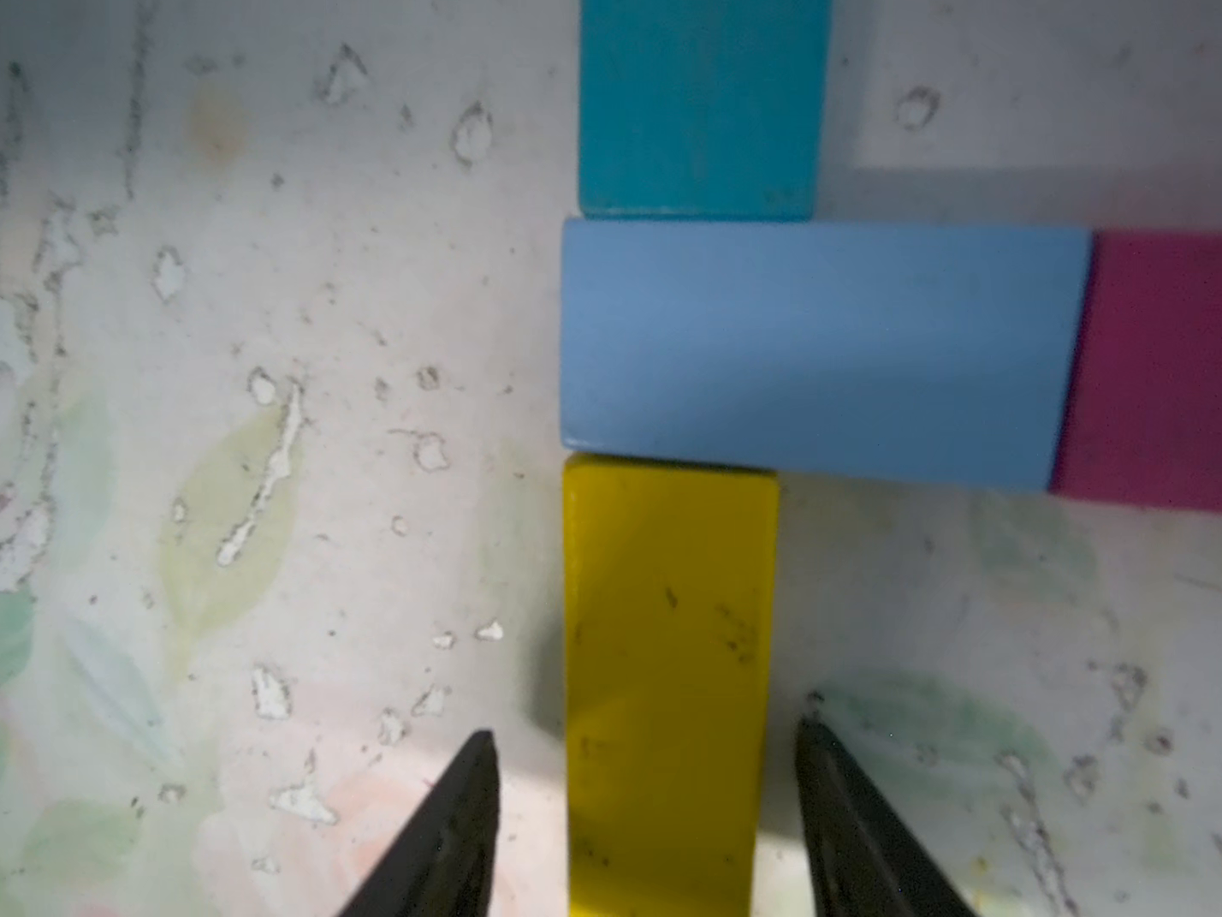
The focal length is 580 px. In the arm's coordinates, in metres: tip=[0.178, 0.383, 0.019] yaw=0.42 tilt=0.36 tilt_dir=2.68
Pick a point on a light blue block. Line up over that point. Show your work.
Light blue block: at (816, 354)
Spot straight below the gripper: (655, 746)
Gap right in the image ~ 0.020 m
Gap up in the image ~ 0.062 m
Image right, in the arm's axes = (cos(yaw), sin(yaw)) = (cos(0.42), sin(0.42)) = (0.913, 0.408)
Image up, in the arm's axes = (-sin(yaw), cos(yaw)) = (-0.408, 0.913)
Move = gap right * image right + gap up * image up = 0.020 * (0.913, 0.408) + 0.062 * (-0.408, 0.913) = (-0.007, 0.065) m
Goal = tip + move = (0.178, 0.383) + (-0.007, 0.065) = (0.171, 0.448) m
Length of the move = sqrt((-0.007)**2 + 0.065**2) = 0.065 m
Already lined up (within 0.02 m)? 0.065 >= 0.02, so no
